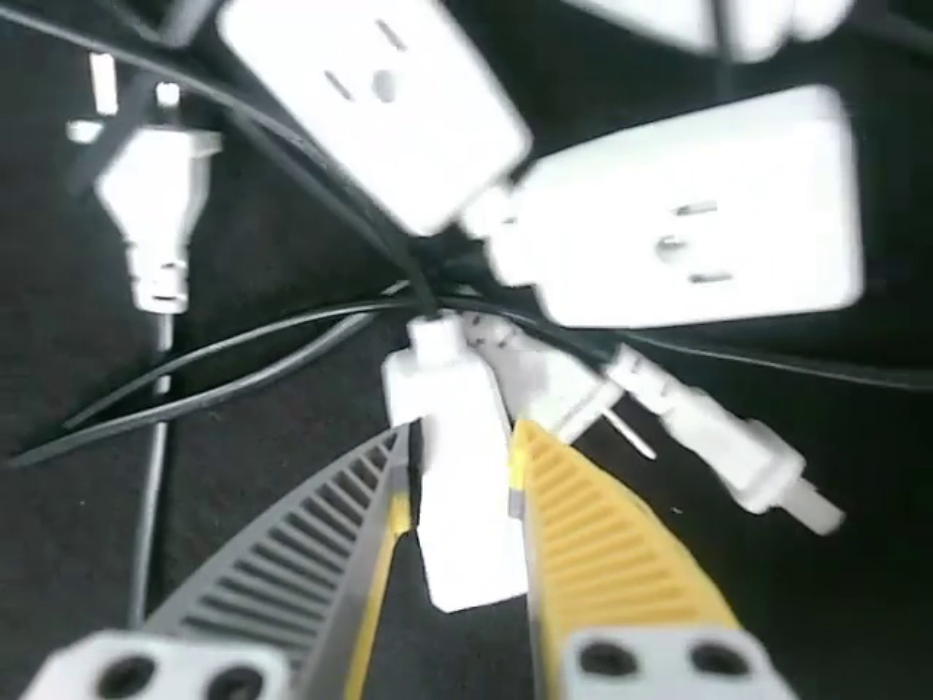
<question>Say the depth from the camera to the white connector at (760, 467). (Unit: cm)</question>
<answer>About 14.4 cm.</answer>
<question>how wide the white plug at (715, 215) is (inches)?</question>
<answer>About 1.4 in.</answer>
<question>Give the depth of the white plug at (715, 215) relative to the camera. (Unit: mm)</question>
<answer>About 107 mm.</answer>
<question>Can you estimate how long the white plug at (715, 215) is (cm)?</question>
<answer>About 6.3 cm.</answer>
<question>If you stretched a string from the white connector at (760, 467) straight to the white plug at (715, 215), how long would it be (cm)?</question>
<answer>About 6.5 cm.</answer>
